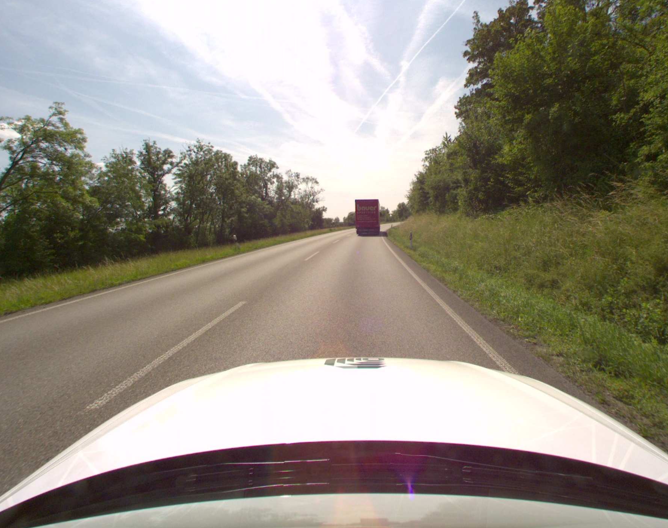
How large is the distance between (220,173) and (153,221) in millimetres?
14763

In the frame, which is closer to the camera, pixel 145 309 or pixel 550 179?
pixel 145 309

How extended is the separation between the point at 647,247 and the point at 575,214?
3.27m

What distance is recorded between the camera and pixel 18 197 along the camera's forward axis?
28597mm

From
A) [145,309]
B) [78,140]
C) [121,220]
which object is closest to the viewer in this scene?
[145,309]

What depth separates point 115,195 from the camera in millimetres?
32450

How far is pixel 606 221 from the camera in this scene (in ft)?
22.2

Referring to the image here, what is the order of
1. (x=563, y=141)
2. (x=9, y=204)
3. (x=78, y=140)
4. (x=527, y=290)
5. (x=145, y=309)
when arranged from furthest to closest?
(x=9, y=204) > (x=78, y=140) > (x=563, y=141) > (x=527, y=290) > (x=145, y=309)

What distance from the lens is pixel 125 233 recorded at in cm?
3382

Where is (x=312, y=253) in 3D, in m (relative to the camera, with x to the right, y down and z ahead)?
(-1.03, -0.57, 18.27)

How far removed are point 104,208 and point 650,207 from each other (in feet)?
119

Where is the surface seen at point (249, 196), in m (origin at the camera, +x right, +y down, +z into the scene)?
(-15.39, -12.51, 66.99)

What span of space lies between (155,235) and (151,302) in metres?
38.8

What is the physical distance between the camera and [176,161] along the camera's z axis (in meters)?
46.3

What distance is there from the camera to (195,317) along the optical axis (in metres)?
6.31

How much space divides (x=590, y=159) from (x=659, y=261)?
260 inches

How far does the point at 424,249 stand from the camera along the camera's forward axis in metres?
17.6

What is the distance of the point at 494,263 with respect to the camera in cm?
1044

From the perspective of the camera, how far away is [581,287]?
6.48 m

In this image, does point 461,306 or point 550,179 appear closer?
point 461,306

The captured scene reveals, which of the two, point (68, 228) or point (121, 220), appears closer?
point (68, 228)

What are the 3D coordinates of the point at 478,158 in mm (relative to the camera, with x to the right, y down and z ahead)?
(7521, -5422, 18146)

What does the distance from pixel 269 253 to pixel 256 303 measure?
40.7 feet
